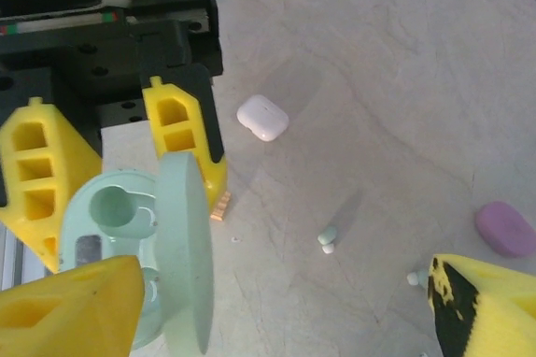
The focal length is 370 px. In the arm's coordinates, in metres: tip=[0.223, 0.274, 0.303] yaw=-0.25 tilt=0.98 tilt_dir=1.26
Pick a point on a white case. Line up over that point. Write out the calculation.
White case: pixel (262, 118)
Spot straight below the gripper: (256, 328)
Gap right in the picture ≈ 0.001 m
Gap up in the picture ≈ 0.219 m
Picture right, in the arm's axes = (cos(yaw), sin(yaw)) = (cos(-0.25), sin(-0.25)) = (0.969, -0.247)
Picture up, in the arm's axes = (-sin(yaw), cos(yaw)) = (0.247, 0.969)
Move = gap right * picture right + gap up * picture up = 0.001 * (0.969, -0.247) + 0.219 * (0.247, 0.969) = (0.055, 0.212) m
Target = tip + move = (0.223, 0.274) + (0.055, 0.212) = (0.278, 0.486) m
Distance to move = sqrt(0.055^2 + 0.212^2) = 0.219 m
Lined up before the move (within 0.02 m)? 0.219 >= 0.02, so no
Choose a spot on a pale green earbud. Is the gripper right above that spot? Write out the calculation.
Pale green earbud: pixel (328, 237)
Spot straight below the gripper: (256, 328)
Gap right in the picture ≈ 0.071 m
Gap up in the picture ≈ 0.082 m
Picture right, in the arm's axes = (cos(yaw), sin(yaw)) = (cos(-0.25), sin(-0.25)) = (0.969, -0.247)
Picture up, in the arm's axes = (-sin(yaw), cos(yaw)) = (0.247, 0.969)
Move = gap right * picture right + gap up * picture up = 0.071 * (0.969, -0.247) + 0.082 * (0.247, 0.969) = (0.089, 0.062) m
Target = tip + move = (0.223, 0.274) + (0.089, 0.062) = (0.312, 0.336) m
Distance to move = sqrt(0.089^2 + 0.062^2) = 0.108 m
Lined up (within 0.02 m)? 0.108 >= 0.02, so no
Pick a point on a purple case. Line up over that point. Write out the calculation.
Purple case: pixel (506, 229)
Spot straight below the gripper: (256, 328)
Gap right in the picture ≈ 0.253 m
Gap up in the picture ≈ 0.087 m
Picture right, in the arm's axes = (cos(yaw), sin(yaw)) = (cos(-0.25), sin(-0.25)) = (0.969, -0.247)
Picture up, in the arm's axes = (-sin(yaw), cos(yaw)) = (0.247, 0.969)
Move = gap right * picture right + gap up * picture up = 0.253 * (0.969, -0.247) + 0.087 * (0.247, 0.969) = (0.267, 0.022) m
Target = tip + move = (0.223, 0.274) + (0.267, 0.022) = (0.490, 0.296) m
Distance to move = sqrt(0.267^2 + 0.022^2) = 0.268 m
Lined up before the move (within 0.02 m)? 0.268 >= 0.02, so no
